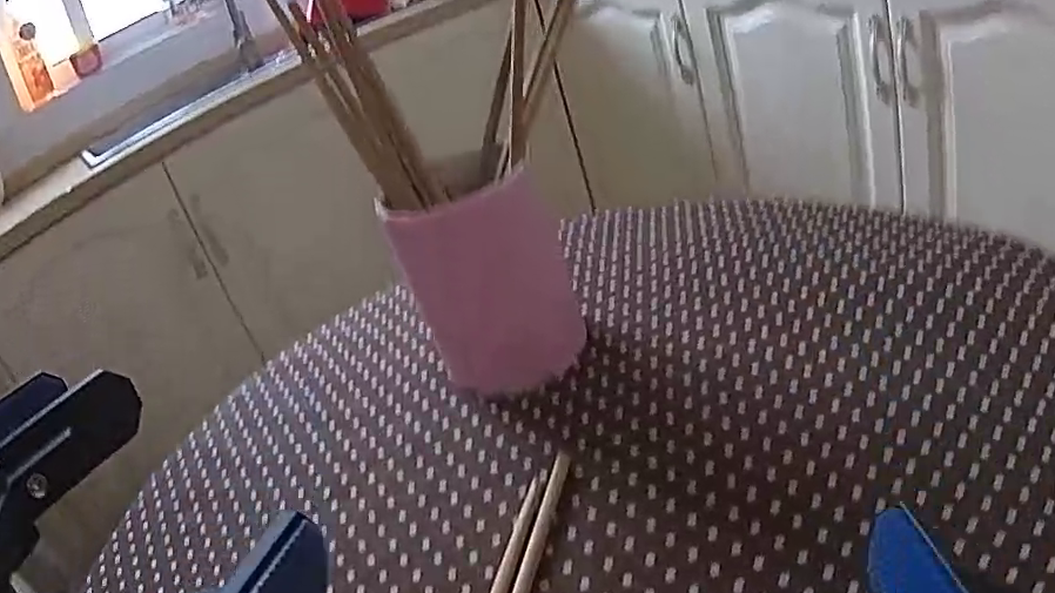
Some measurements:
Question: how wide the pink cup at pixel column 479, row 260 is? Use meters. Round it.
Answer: 0.07

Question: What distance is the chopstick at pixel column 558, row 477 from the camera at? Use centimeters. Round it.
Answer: 30

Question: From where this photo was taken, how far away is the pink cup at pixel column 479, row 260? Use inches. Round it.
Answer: 13

